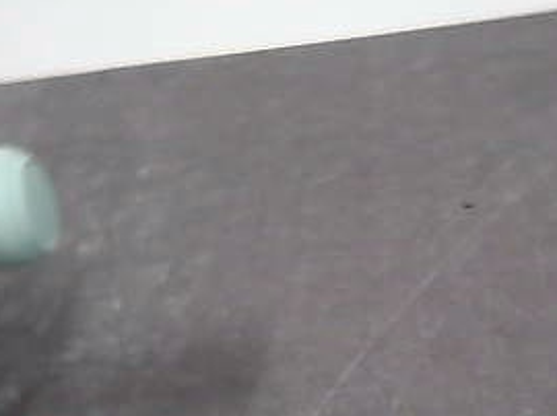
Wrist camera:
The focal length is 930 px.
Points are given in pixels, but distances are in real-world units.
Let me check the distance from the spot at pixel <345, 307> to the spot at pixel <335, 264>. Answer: 3.7 centimeters
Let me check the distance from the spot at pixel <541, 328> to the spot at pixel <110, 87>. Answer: 42.0 centimeters
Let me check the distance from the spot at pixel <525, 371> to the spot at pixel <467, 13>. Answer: 43.2 centimeters
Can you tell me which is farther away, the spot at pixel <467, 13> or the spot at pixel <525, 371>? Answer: the spot at pixel <467, 13>
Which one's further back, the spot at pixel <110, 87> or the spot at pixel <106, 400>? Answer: the spot at pixel <110, 87>
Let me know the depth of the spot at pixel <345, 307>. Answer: 39.1 centimeters
